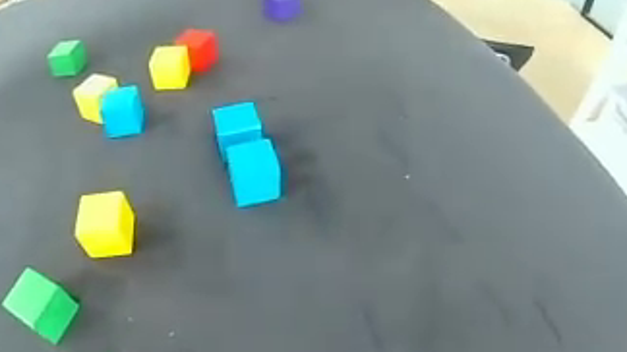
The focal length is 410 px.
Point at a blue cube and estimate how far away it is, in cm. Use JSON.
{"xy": [252, 163], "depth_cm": 25.9}
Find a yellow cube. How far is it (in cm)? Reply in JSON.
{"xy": [107, 217], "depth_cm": 23.3}
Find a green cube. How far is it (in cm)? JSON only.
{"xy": [33, 300], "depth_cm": 19.8}
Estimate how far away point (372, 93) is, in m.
0.353
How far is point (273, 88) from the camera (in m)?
0.355
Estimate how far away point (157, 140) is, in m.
0.314
